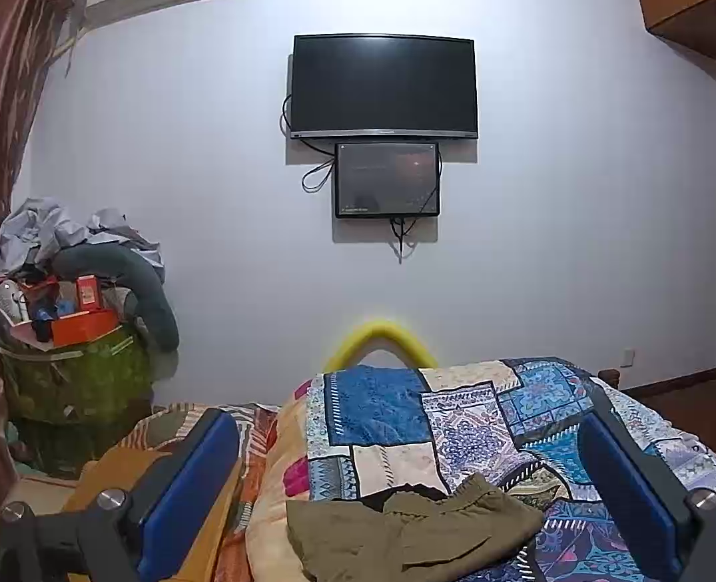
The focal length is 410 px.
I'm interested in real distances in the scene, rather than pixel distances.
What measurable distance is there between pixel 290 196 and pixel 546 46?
1318 mm

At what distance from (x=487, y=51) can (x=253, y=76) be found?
3.204 ft

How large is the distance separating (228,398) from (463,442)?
120.1 centimetres

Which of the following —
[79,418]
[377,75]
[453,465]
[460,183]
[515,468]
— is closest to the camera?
[515,468]

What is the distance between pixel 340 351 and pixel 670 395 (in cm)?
182.6

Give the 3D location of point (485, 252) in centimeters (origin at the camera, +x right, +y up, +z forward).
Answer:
(52.0, 15.9, 161.2)

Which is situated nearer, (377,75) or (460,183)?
(377,75)

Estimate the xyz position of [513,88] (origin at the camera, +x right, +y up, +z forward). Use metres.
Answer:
(0.635, 0.867, 1.497)

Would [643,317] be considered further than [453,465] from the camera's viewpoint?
Yes

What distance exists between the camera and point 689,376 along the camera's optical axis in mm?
1803

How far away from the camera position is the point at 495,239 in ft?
5.264

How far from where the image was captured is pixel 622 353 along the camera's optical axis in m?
1.737

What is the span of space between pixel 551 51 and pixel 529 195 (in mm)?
708

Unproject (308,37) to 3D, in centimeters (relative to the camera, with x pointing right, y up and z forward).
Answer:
(-22.1, 97.9, 136.7)

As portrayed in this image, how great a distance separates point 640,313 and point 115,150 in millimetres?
2592

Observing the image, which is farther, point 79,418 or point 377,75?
point 377,75

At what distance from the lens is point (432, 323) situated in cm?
165.1

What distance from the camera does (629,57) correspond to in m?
1.473

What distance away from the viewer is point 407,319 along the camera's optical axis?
1.642m

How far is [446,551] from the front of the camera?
424mm

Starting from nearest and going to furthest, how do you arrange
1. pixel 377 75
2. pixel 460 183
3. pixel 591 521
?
pixel 591 521 → pixel 377 75 → pixel 460 183

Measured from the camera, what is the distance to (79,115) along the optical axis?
1.441 metres

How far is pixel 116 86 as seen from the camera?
143.2cm
